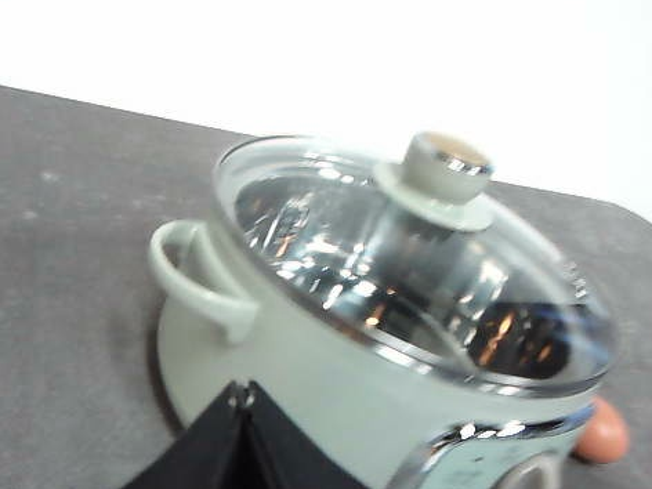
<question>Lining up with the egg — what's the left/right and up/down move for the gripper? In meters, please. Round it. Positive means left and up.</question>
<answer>[-0.26, -0.19]</answer>
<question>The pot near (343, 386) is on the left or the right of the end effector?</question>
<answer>right</answer>
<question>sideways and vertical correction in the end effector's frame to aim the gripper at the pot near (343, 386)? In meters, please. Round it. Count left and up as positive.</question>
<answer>[-0.04, -0.07]</answer>
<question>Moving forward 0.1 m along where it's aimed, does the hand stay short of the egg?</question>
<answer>yes</answer>
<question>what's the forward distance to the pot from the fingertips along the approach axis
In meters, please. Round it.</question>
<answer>0.13</answer>
